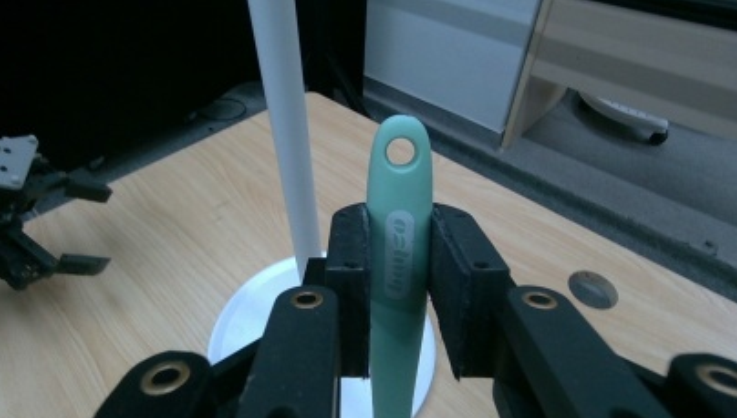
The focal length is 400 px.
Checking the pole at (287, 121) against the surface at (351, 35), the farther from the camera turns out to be the surface at (351, 35).
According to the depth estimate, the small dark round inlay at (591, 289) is 425 mm from the camera.
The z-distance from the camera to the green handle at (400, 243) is 103 mm.
